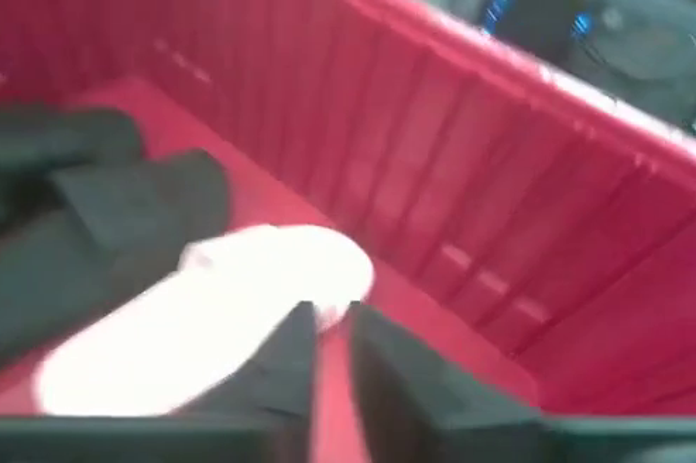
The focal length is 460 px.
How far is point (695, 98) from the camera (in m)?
2.43
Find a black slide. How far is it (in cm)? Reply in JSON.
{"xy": [86, 256], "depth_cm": 35.6}
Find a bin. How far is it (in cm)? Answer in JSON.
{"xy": [541, 212], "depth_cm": 30.1}
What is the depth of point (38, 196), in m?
0.37
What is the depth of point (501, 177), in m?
0.30
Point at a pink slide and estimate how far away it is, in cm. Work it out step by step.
Pixel: (174, 340)
Opposite edges: (38, 404), (348, 238)
Apparent size = √((348 − 38)² + (404 − 238)²) = 352 px
Real size ≈ 25.6 cm
Depth = focal length × real size ÷ apparent size = 460 × 25.6 ÷ 352 = 33.5 cm
